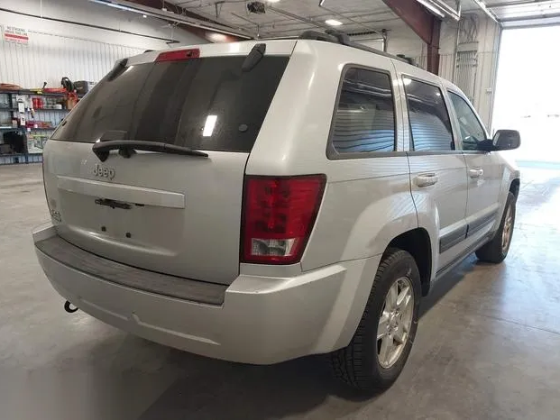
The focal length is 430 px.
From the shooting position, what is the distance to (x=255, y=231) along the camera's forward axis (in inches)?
58.3

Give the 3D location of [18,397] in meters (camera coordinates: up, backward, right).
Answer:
(-0.88, -2.02, -1.24)

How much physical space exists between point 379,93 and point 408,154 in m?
0.35

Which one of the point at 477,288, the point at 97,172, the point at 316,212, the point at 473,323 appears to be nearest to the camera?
the point at 316,212

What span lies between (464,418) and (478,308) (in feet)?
4.46

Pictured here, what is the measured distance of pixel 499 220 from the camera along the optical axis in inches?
149

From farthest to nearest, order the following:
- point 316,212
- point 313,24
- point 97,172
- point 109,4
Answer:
point 313,24, point 109,4, point 97,172, point 316,212

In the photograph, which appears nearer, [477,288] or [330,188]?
[330,188]

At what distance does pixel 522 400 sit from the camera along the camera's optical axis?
2.04m

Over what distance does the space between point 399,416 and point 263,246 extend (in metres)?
1.08

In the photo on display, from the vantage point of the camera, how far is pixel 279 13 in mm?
13516

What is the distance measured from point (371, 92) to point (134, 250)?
1.26 metres

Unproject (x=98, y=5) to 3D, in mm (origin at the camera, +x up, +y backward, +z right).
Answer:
(6435, -13476, -5710)

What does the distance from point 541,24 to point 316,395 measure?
13.7 meters

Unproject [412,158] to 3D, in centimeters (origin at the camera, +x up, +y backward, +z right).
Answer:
(26, -215, 67)

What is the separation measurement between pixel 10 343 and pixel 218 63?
2.06 metres

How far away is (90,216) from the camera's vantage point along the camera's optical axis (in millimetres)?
1904

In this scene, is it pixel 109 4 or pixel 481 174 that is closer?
pixel 481 174

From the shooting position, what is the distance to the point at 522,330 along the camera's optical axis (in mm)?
2773

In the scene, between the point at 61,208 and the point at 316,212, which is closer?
the point at 316,212

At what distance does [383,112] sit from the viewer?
2031 mm

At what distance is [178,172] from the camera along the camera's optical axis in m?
1.59

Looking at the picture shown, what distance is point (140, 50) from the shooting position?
584 inches
